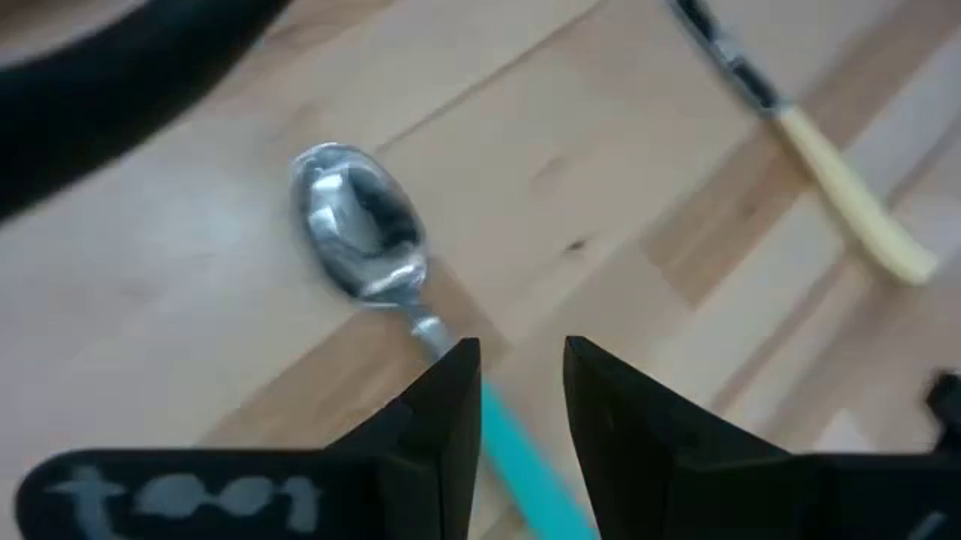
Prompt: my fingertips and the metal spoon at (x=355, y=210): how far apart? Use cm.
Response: 9.0

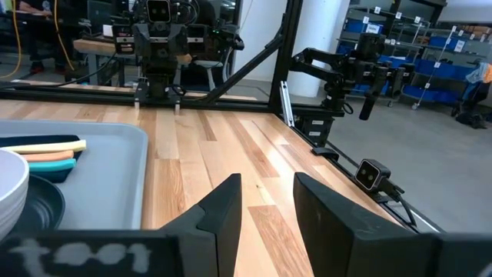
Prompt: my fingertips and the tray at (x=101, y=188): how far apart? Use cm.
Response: 32.9

